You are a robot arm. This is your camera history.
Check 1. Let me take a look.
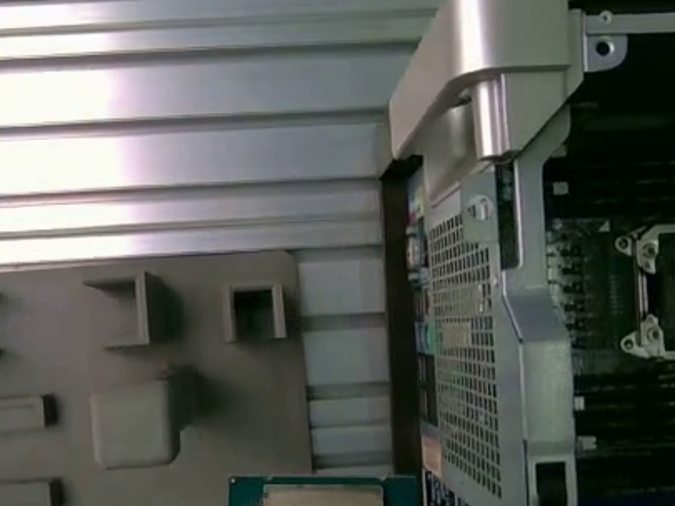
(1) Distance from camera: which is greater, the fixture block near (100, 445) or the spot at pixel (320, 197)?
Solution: the spot at pixel (320, 197)
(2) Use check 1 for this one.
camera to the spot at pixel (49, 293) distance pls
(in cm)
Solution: 36.0 cm
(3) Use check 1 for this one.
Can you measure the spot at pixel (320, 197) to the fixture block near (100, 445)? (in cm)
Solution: 20.7 cm
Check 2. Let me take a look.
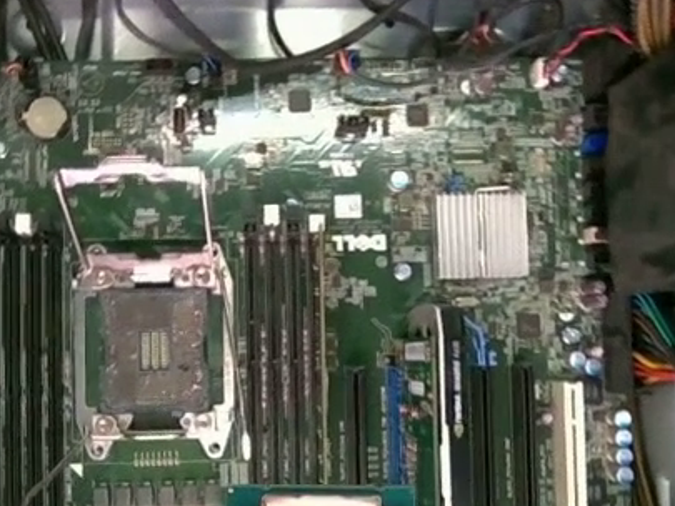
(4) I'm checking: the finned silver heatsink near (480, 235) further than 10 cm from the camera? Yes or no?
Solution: yes
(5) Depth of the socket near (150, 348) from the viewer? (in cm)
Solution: 30.6 cm
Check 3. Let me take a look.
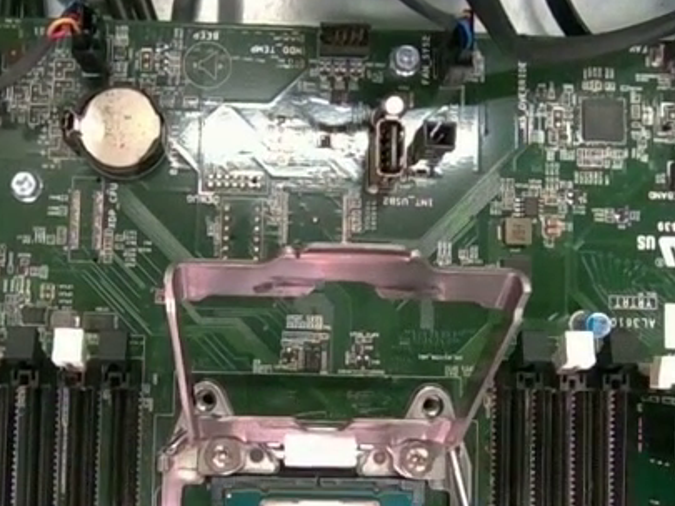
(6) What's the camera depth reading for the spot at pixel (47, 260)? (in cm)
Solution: 16.0 cm
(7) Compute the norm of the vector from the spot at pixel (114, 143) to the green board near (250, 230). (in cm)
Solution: 3.9 cm
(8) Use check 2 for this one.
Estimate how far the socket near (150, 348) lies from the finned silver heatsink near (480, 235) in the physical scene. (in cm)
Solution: 16.7 cm
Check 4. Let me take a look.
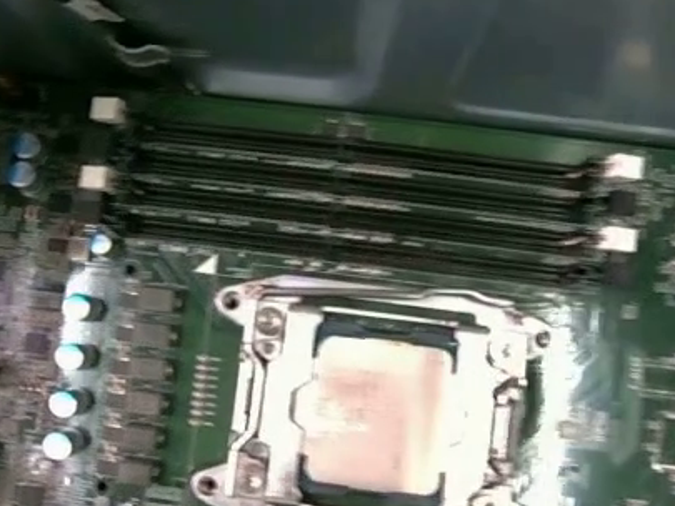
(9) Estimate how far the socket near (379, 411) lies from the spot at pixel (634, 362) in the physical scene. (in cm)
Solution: 8.0 cm
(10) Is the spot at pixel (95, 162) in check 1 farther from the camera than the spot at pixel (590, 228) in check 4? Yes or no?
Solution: yes
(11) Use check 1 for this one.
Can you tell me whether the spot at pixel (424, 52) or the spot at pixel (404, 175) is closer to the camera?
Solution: the spot at pixel (424, 52)
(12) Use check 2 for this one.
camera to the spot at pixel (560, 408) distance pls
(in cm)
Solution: 31.5 cm
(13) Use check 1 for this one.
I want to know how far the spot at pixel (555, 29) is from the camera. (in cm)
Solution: 22.8 cm
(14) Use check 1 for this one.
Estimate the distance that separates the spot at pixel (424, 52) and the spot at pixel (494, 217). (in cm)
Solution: 7.5 cm
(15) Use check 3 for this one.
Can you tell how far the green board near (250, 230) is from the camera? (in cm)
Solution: 16.7 cm
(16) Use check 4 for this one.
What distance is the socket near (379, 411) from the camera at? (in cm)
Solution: 19.1 cm
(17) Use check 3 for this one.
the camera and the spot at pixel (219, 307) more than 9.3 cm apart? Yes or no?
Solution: yes
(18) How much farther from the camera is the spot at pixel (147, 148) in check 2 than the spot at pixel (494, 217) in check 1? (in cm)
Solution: 8.8 cm
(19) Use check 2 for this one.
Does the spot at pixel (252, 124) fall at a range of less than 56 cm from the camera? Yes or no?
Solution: yes
